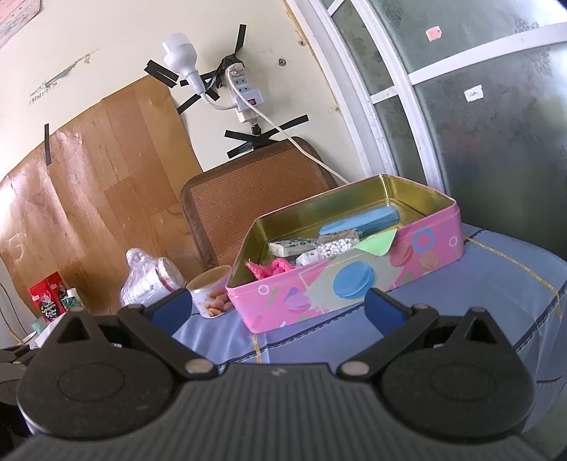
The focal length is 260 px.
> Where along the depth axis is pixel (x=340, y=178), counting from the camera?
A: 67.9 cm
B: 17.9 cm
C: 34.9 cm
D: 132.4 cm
A
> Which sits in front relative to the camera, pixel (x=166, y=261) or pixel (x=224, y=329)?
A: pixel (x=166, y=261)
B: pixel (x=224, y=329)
B
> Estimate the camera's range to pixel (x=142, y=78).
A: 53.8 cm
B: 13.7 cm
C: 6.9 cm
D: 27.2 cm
A
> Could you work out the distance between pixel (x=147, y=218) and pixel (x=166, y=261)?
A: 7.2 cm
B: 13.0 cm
B
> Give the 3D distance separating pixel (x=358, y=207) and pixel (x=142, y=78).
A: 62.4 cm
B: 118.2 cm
A
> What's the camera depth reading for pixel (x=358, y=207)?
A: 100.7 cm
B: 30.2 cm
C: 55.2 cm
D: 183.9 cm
C
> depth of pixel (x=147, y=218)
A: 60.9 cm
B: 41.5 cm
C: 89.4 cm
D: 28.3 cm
A
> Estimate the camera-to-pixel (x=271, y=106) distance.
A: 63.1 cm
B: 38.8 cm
A
